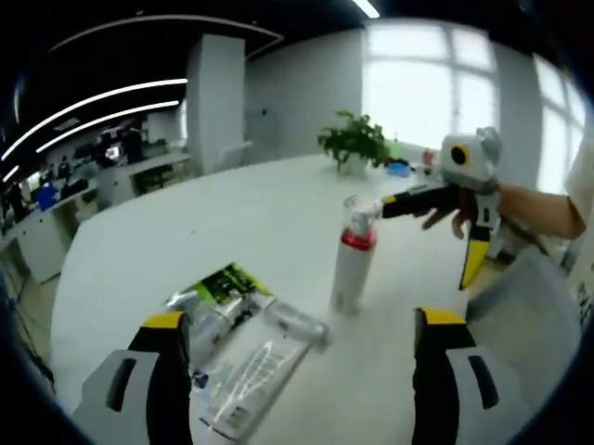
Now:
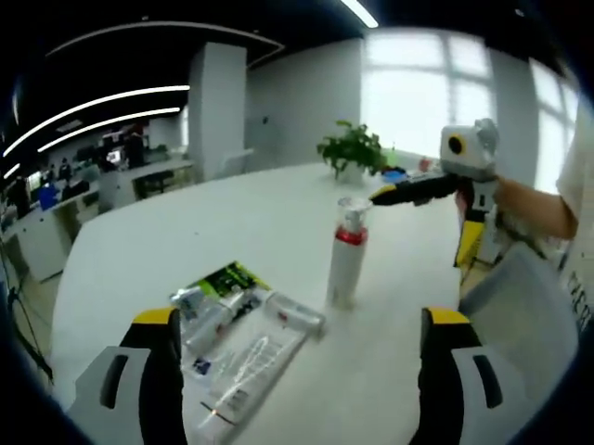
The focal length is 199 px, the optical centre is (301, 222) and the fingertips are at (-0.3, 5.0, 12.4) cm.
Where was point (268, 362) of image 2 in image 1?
[267, 376]
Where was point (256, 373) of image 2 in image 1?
[254, 388]
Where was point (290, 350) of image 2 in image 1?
[291, 362]
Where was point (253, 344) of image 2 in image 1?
[252, 356]
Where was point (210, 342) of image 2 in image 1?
[207, 353]
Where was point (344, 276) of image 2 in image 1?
[350, 281]
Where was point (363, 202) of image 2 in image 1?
[370, 203]
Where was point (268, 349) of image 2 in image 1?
[268, 361]
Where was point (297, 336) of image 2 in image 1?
[299, 346]
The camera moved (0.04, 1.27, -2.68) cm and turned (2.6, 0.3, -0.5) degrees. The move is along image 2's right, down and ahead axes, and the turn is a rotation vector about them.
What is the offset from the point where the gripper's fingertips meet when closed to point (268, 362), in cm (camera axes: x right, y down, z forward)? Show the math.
Match in image 1: (267, 376)
Lens distortion: too large to triangulate
Depth ≈ 18.2 cm
Right of the camera ≈ -3.7 cm
Down from the camera ≈ 15.9 cm
Offset = (right, down, depth) − fingertips = (-3.7, 15.9, 18.2) − (-0.3, 5.0, 12.4) = (-3.4, 10.9, 5.8) cm
Is that point where the fingertips would close? no
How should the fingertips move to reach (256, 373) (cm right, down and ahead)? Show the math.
Match in image 1: (254, 388)
Lens distortion: too large to triangulate
Depth ≈ 16.5 cm
Right of the camera ≈ -4.9 cm
Down from the camera ≈ 16.2 cm
Offset = (right, down, depth) − fingertips = (-4.9, 16.2, 16.5) − (-0.3, 5.0, 12.4) = (-4.6, 11.2, 4.1) cm
Is that point where the fingertips would close? no
